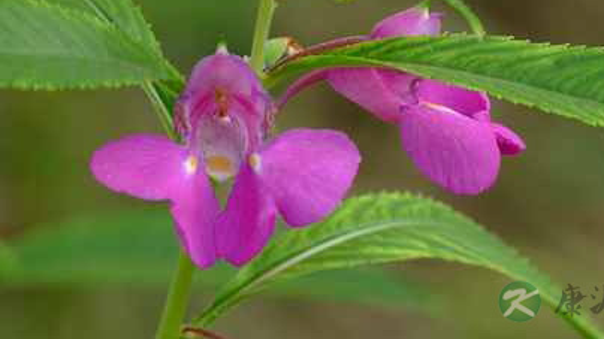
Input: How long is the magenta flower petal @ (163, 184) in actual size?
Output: Around 0.019m.
